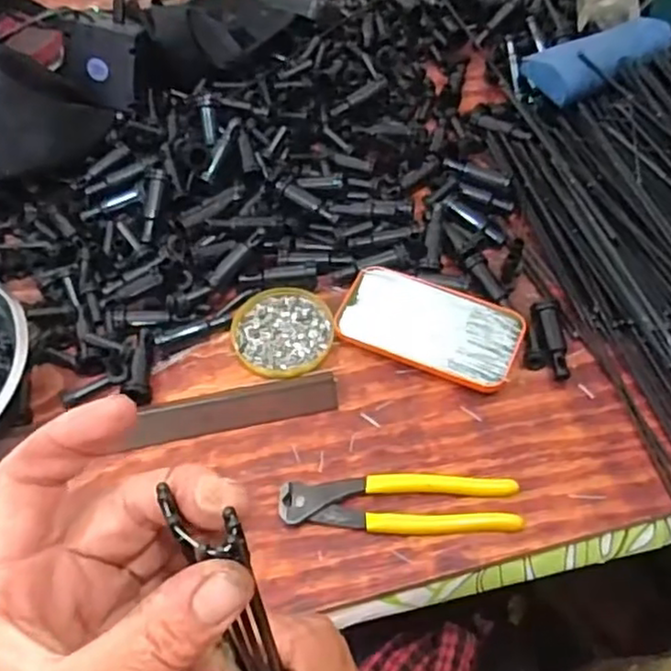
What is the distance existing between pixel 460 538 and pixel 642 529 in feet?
0.455

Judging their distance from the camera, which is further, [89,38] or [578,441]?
[89,38]

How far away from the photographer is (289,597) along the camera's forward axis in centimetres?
44.8

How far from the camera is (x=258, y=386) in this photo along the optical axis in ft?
1.766

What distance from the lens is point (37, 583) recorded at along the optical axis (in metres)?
0.213

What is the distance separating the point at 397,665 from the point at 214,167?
18.88 inches

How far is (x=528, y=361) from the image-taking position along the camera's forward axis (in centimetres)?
54.0

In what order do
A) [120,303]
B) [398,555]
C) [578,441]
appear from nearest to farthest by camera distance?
[398,555] → [578,441] → [120,303]

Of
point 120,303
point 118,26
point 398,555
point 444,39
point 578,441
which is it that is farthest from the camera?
point 444,39

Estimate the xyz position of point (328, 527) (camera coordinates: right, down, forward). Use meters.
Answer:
(-0.005, 0.135, 0.474)

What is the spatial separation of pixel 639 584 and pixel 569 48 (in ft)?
2.542

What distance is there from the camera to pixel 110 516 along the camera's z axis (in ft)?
0.755

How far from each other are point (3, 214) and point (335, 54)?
1.260ft

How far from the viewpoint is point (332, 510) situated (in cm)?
47.9

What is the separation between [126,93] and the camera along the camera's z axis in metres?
0.672

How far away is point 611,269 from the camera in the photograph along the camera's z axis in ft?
1.907

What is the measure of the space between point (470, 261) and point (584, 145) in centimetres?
18.2

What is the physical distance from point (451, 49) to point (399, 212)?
0.281m

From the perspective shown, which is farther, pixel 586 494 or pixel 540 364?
pixel 540 364

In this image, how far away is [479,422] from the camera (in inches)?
20.46

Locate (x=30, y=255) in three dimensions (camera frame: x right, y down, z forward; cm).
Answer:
(-27.6, -7.3, 61.3)

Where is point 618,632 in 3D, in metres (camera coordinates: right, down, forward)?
(0.434, 0.457, 1.038)

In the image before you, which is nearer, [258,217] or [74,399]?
[74,399]
